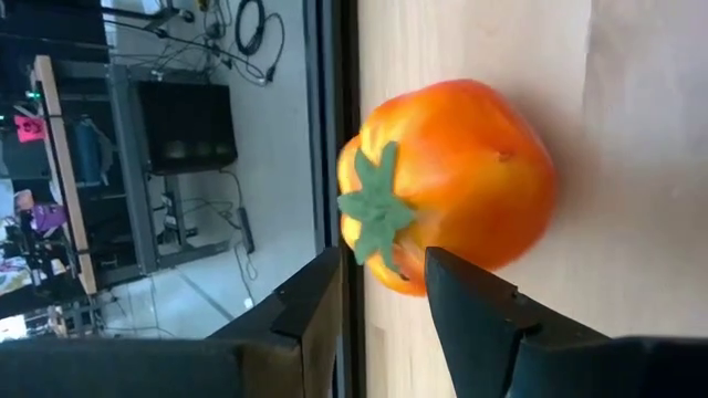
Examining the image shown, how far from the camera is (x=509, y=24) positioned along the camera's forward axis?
0.452 ft

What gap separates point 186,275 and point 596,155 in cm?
369.0

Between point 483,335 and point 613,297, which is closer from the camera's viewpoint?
point 483,335

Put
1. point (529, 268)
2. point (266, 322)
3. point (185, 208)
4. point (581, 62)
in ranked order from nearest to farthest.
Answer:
1. point (266, 322)
2. point (581, 62)
3. point (529, 268)
4. point (185, 208)

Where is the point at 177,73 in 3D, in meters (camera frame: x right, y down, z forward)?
(-1.034, -0.745, 2.053)

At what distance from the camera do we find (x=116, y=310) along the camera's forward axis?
4.75 metres

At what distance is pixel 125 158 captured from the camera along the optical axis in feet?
6.57

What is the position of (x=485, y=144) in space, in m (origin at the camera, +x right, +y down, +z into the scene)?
(0.038, -0.017, 0.107)

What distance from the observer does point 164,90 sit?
1896 millimetres

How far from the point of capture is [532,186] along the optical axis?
0.356 feet

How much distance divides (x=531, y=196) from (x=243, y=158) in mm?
2130

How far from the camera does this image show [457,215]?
10.6 cm

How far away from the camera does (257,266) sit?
222.8 centimetres

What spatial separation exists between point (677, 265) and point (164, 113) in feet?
7.14

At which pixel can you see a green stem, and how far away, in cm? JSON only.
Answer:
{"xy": [378, 208], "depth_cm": 11.6}

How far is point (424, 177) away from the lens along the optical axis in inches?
4.24

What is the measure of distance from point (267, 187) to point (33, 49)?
5.496ft

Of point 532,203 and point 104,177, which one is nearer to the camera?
point 532,203
